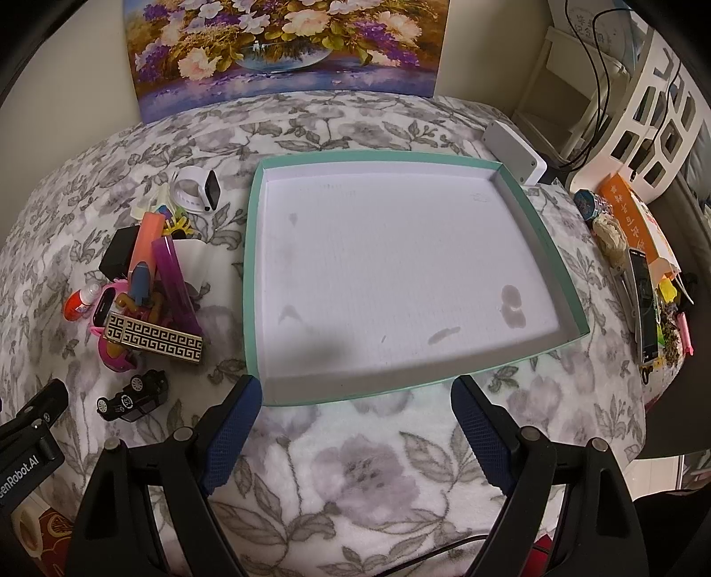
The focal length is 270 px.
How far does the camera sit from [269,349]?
19.0 centimetres

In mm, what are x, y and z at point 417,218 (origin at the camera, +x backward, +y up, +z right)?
(-252, 85, 62)

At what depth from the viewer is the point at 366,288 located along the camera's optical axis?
0.216 m

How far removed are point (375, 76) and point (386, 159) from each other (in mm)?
269

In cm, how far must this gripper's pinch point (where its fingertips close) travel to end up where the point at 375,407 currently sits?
6.3

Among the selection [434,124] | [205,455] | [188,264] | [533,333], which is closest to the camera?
[205,455]

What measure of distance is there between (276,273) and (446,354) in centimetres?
15.0

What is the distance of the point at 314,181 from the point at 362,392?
0.211 metres

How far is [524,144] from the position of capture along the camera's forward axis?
280 mm

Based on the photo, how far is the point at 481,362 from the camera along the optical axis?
0.198 meters

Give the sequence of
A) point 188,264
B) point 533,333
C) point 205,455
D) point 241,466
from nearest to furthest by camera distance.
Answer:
1. point 205,455
2. point 241,466
3. point 188,264
4. point 533,333

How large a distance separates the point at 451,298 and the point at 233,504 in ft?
0.770

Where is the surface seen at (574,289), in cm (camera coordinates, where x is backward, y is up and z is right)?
(-20.4, 1.6, 21.8)

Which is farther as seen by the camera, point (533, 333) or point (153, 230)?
point (533, 333)

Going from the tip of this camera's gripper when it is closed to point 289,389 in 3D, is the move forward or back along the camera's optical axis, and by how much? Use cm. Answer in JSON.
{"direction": "forward", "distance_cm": 5.1}

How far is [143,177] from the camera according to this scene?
26.3 cm

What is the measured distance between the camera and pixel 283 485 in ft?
0.499

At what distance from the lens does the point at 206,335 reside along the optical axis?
0.192 m

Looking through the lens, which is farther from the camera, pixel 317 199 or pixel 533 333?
pixel 317 199

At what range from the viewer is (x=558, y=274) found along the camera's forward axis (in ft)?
0.735

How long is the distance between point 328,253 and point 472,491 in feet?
0.740

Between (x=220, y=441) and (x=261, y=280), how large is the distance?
0.158 m

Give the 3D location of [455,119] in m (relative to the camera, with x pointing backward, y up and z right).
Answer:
(-0.366, 0.321, 0.174)

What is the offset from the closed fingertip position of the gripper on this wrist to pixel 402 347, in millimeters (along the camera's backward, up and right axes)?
(-69, 5, 35)

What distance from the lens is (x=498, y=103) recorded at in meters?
0.446

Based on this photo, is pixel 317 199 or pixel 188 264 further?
pixel 317 199

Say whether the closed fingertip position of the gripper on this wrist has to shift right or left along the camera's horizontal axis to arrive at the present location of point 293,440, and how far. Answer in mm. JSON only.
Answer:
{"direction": "left", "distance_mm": 43}
